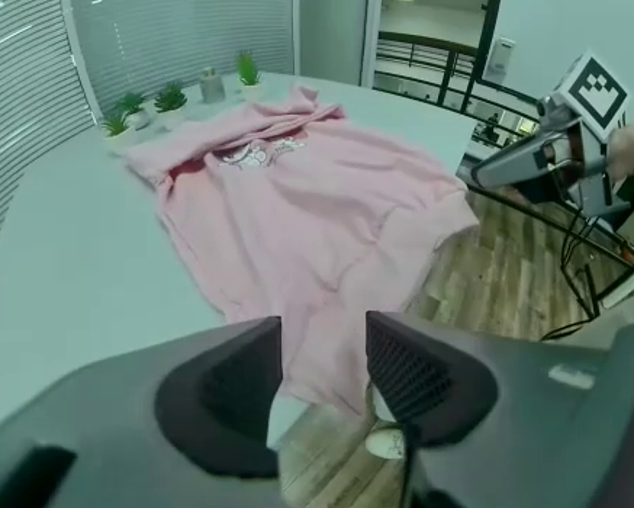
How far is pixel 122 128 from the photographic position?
0.29 metres

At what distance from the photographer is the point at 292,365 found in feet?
0.45

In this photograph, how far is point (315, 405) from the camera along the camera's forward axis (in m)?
0.13

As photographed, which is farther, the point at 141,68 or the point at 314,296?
the point at 141,68

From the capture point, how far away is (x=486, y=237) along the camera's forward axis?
4.035 ft

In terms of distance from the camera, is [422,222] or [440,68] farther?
[440,68]

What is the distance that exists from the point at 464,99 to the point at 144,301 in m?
1.03

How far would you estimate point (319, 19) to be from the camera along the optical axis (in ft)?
3.50

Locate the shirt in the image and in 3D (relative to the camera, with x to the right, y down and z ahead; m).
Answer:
(295,190), at (-0.022, -0.064, 0.215)

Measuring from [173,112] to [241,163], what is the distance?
25.7cm

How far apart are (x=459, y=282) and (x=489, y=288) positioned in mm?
190

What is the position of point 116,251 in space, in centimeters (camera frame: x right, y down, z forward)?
(-21.7, 0.7, 19.2)

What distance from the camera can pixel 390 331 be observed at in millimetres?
84

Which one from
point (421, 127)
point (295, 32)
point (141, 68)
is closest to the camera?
point (421, 127)

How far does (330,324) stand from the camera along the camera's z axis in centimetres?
15.0

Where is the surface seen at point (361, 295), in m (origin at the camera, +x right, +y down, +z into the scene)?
(0.032, 0.030, 0.158)

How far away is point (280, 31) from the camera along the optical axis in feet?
2.67

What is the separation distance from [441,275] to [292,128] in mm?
1112
